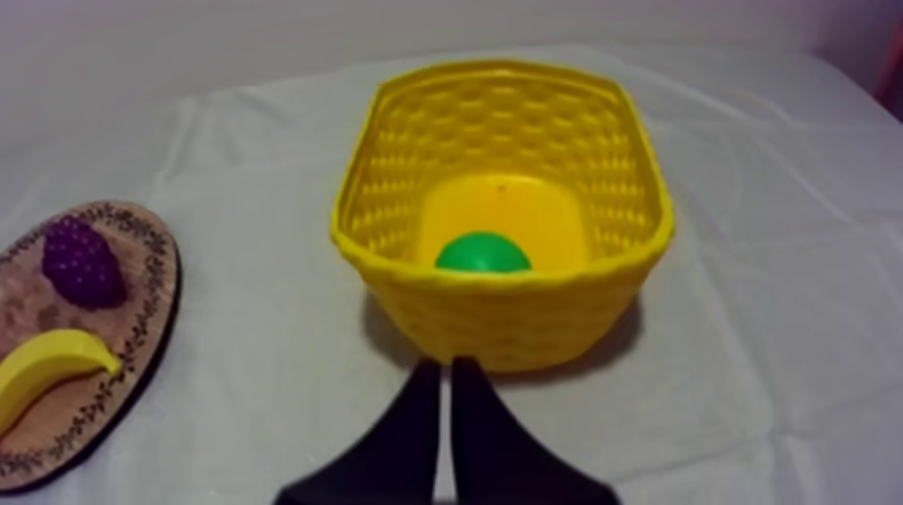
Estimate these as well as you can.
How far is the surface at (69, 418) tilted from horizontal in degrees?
7°

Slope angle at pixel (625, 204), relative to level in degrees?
76°

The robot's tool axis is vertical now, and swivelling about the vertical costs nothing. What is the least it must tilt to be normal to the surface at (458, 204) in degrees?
0°

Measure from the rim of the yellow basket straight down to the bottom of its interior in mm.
102 mm

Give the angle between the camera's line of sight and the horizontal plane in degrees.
46°

